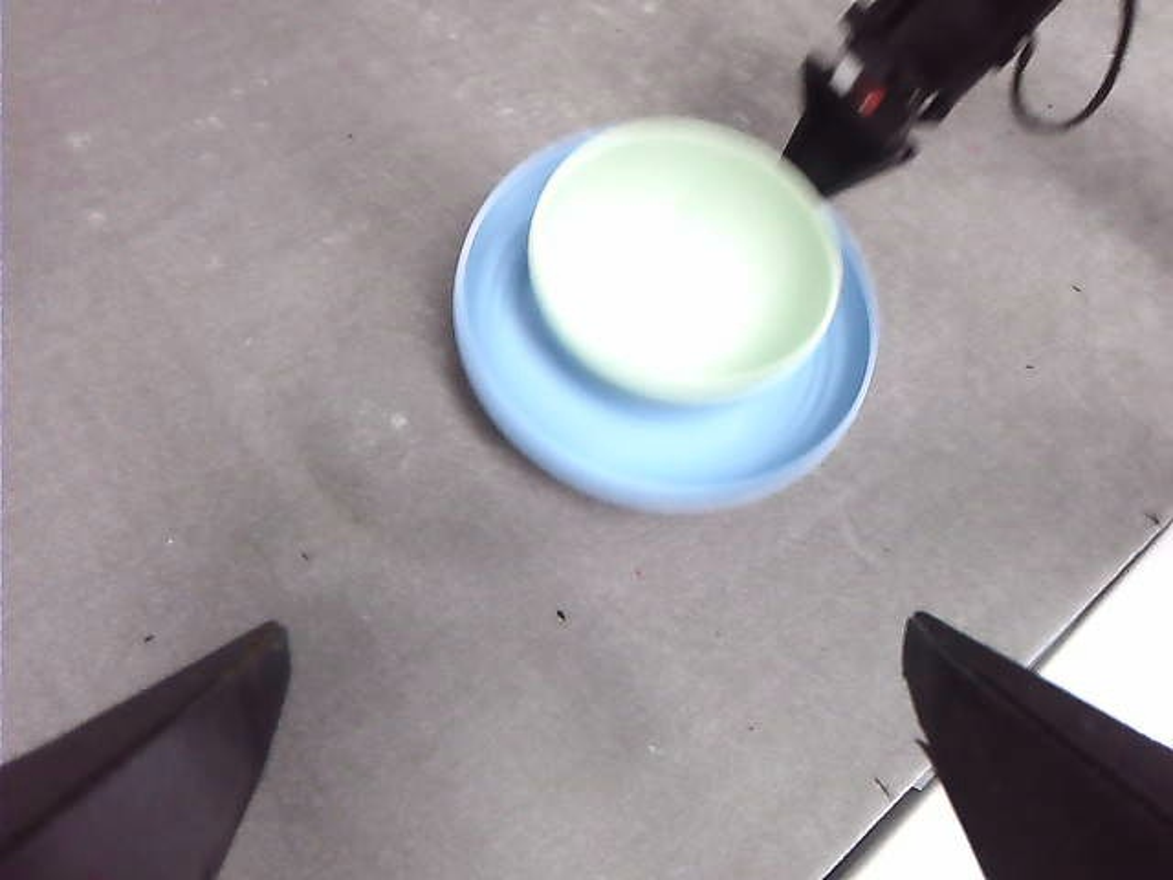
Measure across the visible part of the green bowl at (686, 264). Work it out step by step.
Actual span ≈ 14.4 cm
Edge pixels: (535, 211), (832, 310)
Span in the image = √((832 − 535)² + (310 − 211)²) = 313 px
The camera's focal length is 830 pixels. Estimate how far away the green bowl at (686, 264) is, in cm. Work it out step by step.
Distance from the camera = focal length × actual span / span in the image = 830 × 14.4 / 313 = 38.2 cm
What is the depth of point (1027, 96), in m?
0.630
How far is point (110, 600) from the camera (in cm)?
37.6
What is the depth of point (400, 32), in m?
0.606
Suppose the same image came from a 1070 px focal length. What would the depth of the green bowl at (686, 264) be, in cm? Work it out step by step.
Distance from the camera = focal length × actual span / span in the image = 1070 × 14.4 / 313 = 49.2 cm
